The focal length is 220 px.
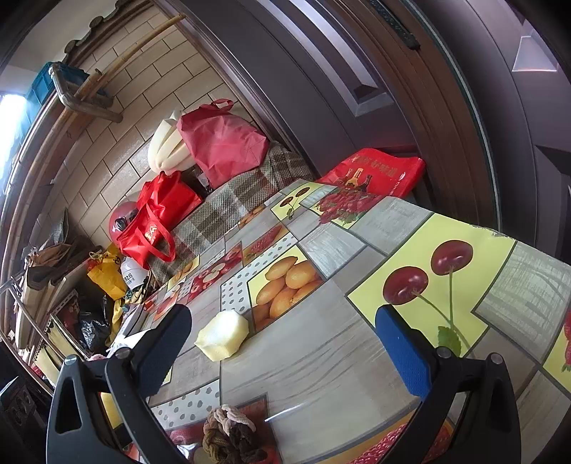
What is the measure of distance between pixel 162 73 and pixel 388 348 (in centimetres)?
136.4

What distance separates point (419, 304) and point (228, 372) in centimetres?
19.0

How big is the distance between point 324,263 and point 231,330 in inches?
5.02

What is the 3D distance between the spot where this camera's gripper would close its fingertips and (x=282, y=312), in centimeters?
10.8

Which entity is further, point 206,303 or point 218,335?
point 206,303

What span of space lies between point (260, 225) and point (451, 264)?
427 mm

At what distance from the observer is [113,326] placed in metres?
0.84

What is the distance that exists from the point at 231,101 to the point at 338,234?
2.997ft

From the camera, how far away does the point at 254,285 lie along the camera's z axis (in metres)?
0.31

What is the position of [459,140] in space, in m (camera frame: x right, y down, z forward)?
(0.233, -0.134, 0.198)

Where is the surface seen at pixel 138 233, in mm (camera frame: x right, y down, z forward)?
(-561, -31, 725)

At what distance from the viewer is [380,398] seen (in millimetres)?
97

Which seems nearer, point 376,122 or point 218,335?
point 218,335

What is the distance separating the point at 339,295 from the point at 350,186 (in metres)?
0.52

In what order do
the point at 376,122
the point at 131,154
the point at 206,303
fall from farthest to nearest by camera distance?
the point at 131,154
the point at 376,122
the point at 206,303

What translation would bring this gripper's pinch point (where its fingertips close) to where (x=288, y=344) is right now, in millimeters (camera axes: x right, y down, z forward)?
(4, 57, 56)

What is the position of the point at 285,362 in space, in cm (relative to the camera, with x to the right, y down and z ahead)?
(0.2, 10.4, 17.0)

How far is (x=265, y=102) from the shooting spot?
69.2 centimetres

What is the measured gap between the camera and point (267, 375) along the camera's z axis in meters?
0.17

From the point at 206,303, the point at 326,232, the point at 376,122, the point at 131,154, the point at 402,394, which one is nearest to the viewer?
the point at 402,394

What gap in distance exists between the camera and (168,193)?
0.72 meters

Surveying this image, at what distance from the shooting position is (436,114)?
0.672 feet

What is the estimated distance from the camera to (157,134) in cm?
68.0

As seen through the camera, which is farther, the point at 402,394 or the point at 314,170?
the point at 314,170

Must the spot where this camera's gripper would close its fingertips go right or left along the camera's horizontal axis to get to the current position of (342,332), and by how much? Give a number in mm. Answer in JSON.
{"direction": "right", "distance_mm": 46}

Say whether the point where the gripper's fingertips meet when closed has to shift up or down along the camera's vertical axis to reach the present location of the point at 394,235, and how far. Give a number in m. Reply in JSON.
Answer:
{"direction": "up", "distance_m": 0.043}

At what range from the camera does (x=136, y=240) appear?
72.6 cm
